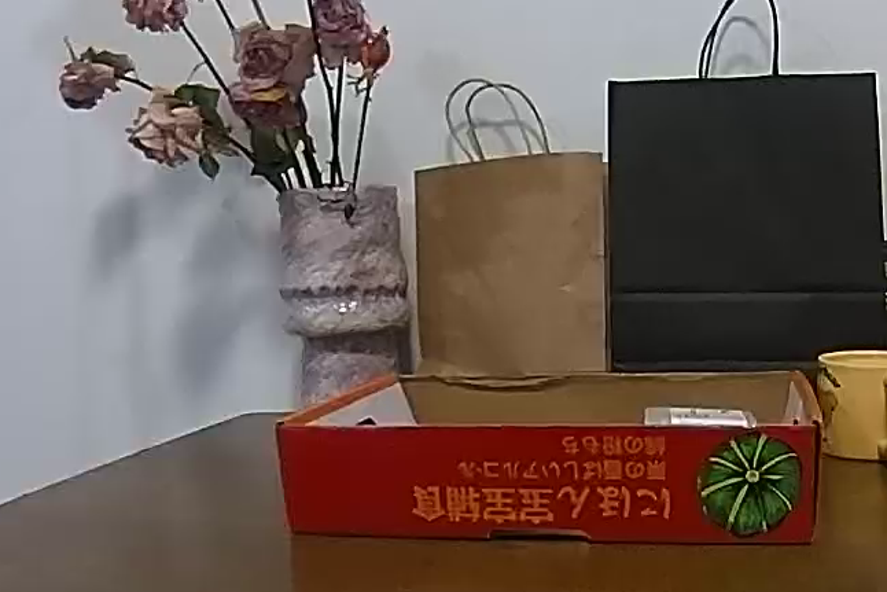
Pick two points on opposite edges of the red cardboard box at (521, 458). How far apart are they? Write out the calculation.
Actual size ≈ 32.0 cm
Edges: (280, 458), (817, 458)
Apparent size = 817 - 280 = 537 px
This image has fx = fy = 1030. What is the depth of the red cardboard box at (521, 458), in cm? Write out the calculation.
Distance = focal length * actual size / apparent size = 1030 * 32.0 / 537 = 61.4 cm
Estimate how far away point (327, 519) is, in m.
0.620
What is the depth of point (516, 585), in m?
0.524
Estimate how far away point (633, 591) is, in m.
0.511
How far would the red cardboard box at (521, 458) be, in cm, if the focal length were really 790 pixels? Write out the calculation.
Distance = focal length * actual size / apparent size = 790 * 32.0 / 537 = 47.1 cm
